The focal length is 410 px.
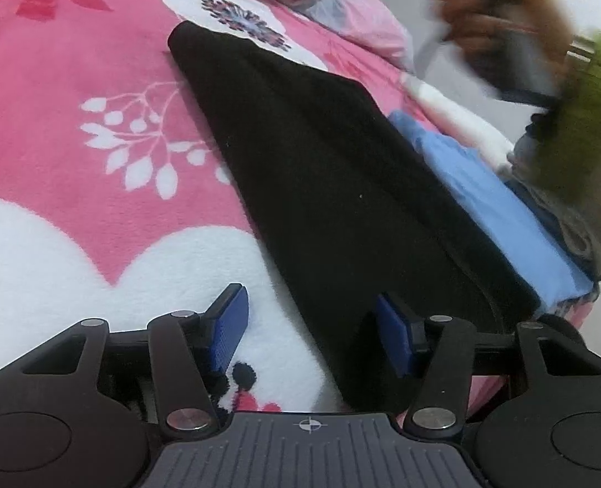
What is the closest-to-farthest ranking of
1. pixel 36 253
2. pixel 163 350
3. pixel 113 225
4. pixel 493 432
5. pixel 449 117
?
pixel 493 432 < pixel 163 350 < pixel 36 253 < pixel 113 225 < pixel 449 117

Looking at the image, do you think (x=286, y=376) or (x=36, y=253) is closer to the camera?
(x=36, y=253)

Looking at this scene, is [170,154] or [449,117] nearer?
[170,154]

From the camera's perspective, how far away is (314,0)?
0.740 meters

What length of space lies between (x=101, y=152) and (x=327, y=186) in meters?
0.112

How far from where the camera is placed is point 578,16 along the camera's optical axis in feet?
3.877

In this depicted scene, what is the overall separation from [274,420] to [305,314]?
0.098 m

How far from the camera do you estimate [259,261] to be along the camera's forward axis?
6.89 inches

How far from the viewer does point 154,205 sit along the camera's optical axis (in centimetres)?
16.0

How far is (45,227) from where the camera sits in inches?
4.75

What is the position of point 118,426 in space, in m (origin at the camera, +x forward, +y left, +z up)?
(0.059, 0.030, -0.031)

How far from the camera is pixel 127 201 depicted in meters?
0.153

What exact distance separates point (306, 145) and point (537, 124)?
0.519 feet

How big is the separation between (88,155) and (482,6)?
242 millimetres

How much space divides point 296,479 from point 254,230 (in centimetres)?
14.3

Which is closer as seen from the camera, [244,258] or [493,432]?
[493,432]

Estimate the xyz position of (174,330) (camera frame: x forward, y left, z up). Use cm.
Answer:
(9.5, 3.0, -2.1)

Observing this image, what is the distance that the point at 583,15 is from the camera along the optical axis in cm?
116.7

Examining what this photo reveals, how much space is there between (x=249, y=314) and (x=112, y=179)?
0.252 ft

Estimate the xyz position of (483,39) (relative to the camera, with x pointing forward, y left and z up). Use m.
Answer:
(0.221, -0.116, 0.127)

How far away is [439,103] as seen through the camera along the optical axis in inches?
28.08

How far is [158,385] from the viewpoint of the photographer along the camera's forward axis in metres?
0.073

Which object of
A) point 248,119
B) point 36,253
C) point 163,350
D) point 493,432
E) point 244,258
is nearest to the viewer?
point 493,432
